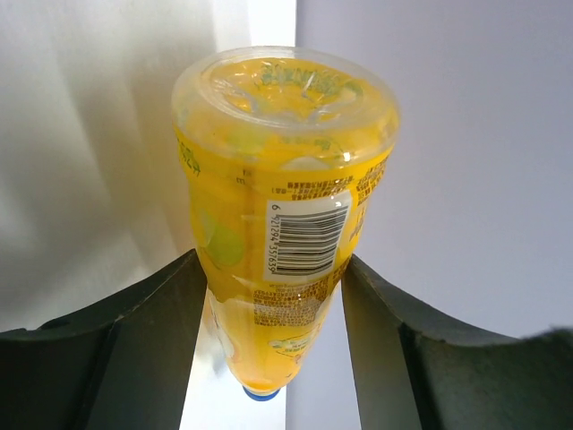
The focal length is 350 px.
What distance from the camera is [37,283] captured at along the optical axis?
0.382 feet

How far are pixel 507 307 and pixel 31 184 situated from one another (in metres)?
0.30

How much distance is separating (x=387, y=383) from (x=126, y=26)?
0.14 metres

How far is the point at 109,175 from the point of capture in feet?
0.42

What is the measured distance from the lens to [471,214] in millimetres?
236

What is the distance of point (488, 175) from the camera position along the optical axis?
21.7cm

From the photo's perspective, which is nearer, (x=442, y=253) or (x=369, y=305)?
(x=369, y=305)

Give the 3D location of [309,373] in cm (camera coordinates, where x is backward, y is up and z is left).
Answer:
(-46.3, -20.3, -3.3)

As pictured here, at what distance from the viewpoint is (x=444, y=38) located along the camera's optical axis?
188 millimetres

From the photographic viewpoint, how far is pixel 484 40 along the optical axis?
18.1cm

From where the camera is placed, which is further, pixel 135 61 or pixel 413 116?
pixel 413 116

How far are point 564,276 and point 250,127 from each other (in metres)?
0.25

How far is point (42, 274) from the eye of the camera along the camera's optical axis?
0.384 feet

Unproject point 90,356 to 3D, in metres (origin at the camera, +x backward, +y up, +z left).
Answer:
(-0.058, -0.023, 0.032)

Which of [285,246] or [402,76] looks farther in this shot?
[402,76]

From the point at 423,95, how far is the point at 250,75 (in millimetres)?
143

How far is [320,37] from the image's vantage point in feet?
0.72

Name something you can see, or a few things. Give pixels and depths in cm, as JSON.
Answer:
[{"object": "yellow bottle", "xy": [282, 179], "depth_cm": 8.1}]
